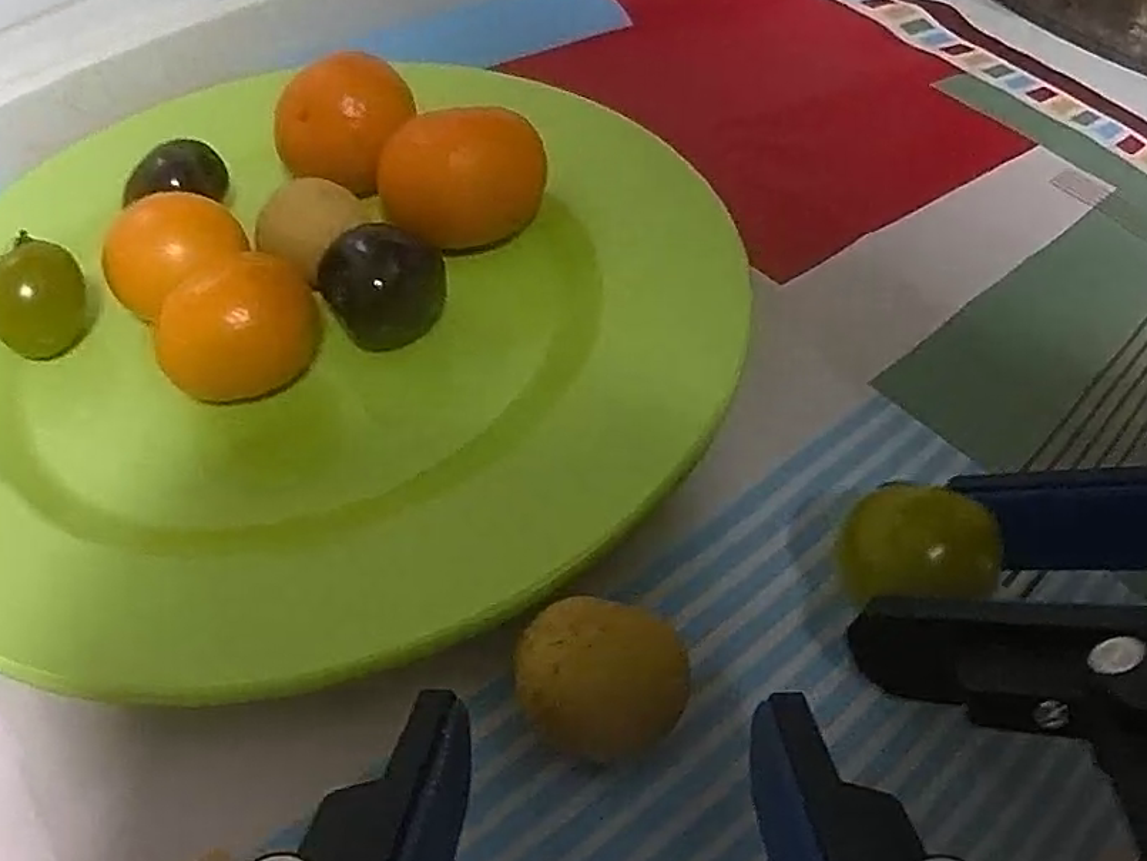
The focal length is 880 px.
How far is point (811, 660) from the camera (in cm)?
15.1
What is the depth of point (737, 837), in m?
0.130
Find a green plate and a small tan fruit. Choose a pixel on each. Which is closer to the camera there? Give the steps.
Green plate: at (93, 532), depth ≈ 14.6 cm
Small tan fruit: at (600, 667), depth ≈ 12.5 cm
Comparison: 12.5 < 14.6
Answer: small tan fruit
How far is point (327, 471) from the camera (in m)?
0.166
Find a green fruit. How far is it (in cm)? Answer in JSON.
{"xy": [908, 538], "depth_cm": 13.4}
